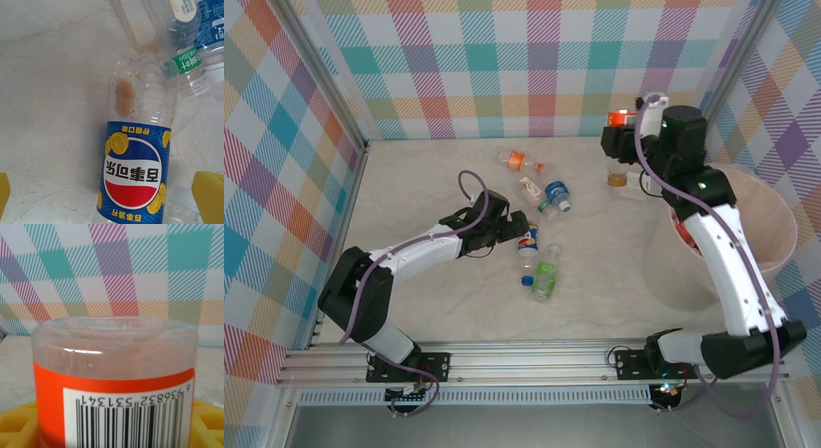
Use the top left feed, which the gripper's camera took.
the depth at the Pepsi bottle at (134, 177)? Approx. 0.137 m
hmm, the Pepsi bottle at (134, 177)... left of my hand or right? Right
